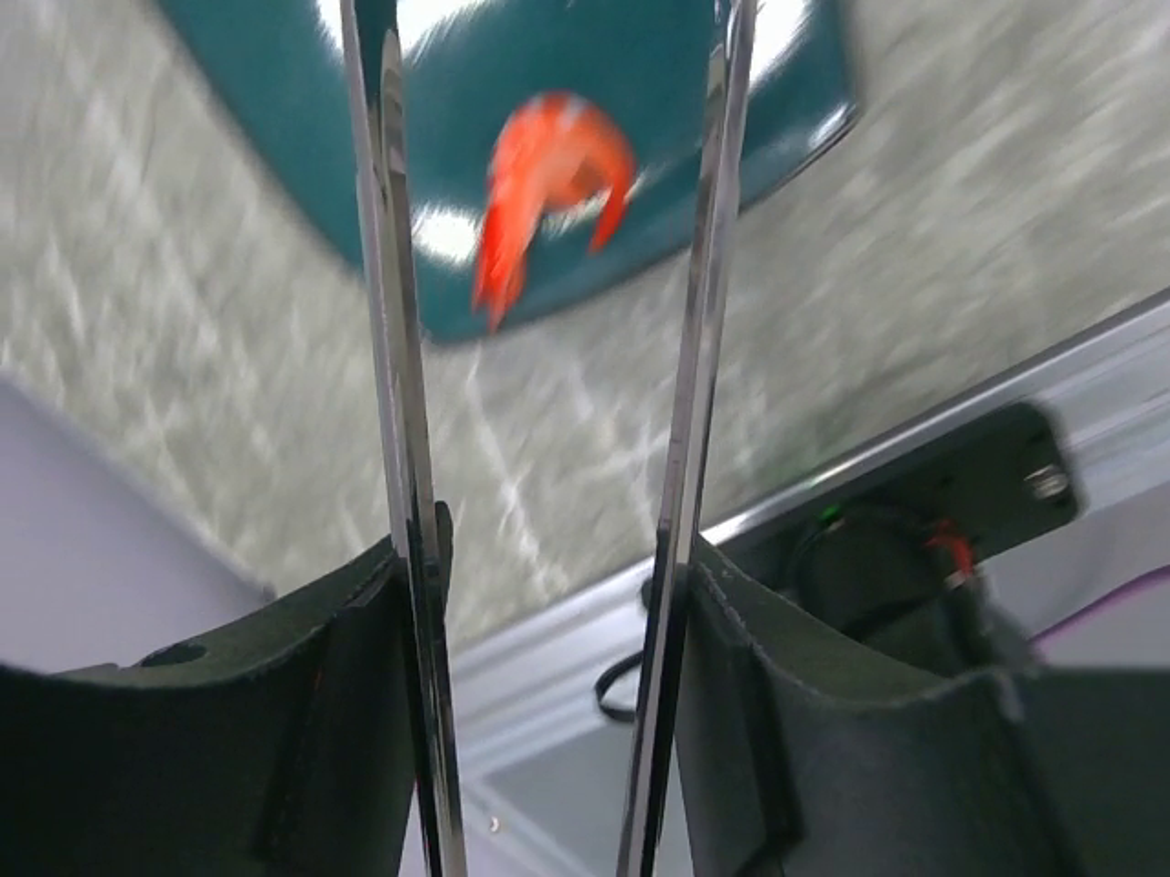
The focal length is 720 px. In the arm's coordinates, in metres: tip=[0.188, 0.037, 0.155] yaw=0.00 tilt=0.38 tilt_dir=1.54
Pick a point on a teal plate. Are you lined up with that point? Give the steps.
Teal plate: at (481, 55)
Going straight down, the gripper lands at: (565, 319)
Gap right in the image ≈ -0.026 m
Gap up in the image ≈ 0.086 m
Image right, in the arm's axes = (cos(yaw), sin(yaw)) = (cos(0.00), sin(0.00)) = (1.000, 0.000)
Image up, in the arm's axes = (-sin(yaw), cos(yaw)) = (0.000, 1.000)
Move = gap right × image right + gap up × image up = -0.026 × (1.000, 0.000) + 0.086 × (0.000, 1.000) = (-0.026, 0.086) m
New position = tip + move = (0.188, 0.037) + (-0.026, 0.086) = (0.162, 0.123) m
Distance to move = √((-0.026)² + 0.086²) = 0.090 m
Lined up (within 0.02 m)? 0.090 ≥ 0.02, so no
